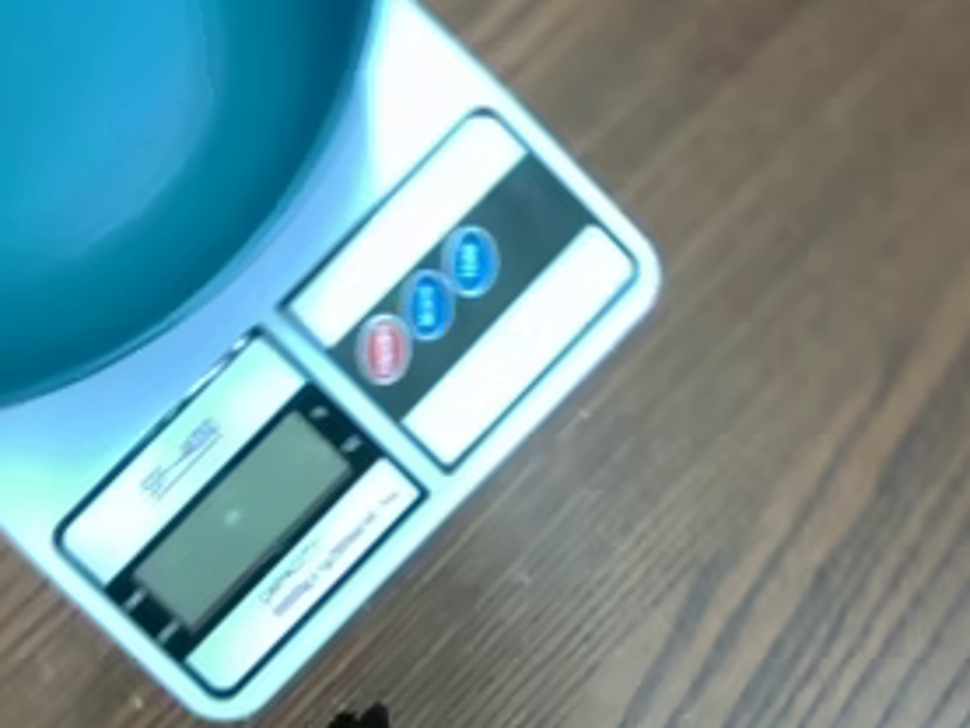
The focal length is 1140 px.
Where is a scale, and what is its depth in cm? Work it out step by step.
Position in the image: (215, 484)
Edges: (64, 593), (535, 123)
Size in the image = √((535 − 64)² + (593 − 123)²) = 665 px
True size ≈ 15.2 cm
Depth = focal length × true size / size in the image = 1140 × 15.2 / 665 = 26.1 cm
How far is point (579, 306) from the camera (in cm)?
26.7
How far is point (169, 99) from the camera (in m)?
0.248
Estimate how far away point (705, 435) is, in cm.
28.0
